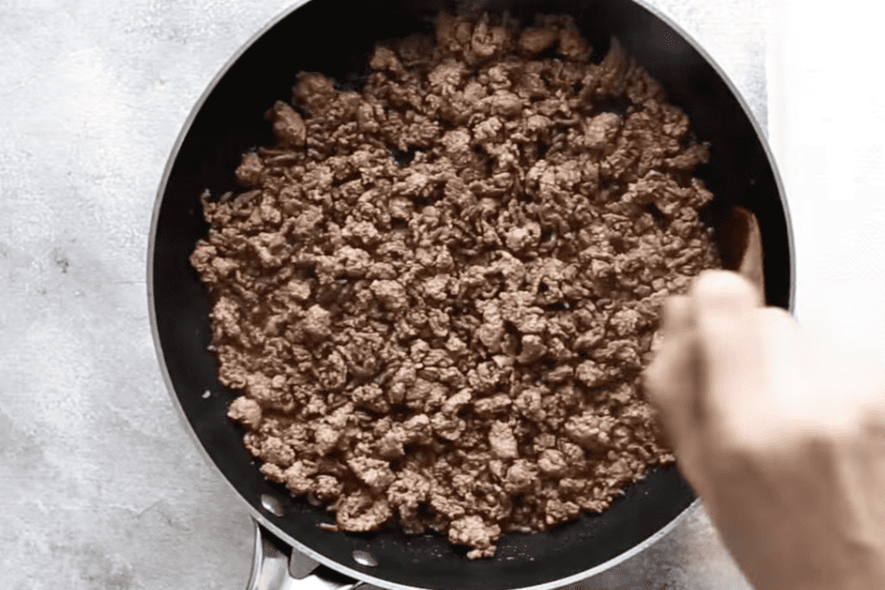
In camera coordinates, the browned ground meat has a depth of 686 millimetres.
The camera sees the point at 348,453 at a depth of 690 millimetres.
By my estimate, the point at 126,44 is 719 millimetres from the camera.
The range from the camera to the point at 244,444 is 693 millimetres.
The distance of the point at 244,444 from the browned ground meat at pixel 459,281 is about 126 millimetres.
The distance between the camera and the point at 301,106 comes out to 707 millimetres.
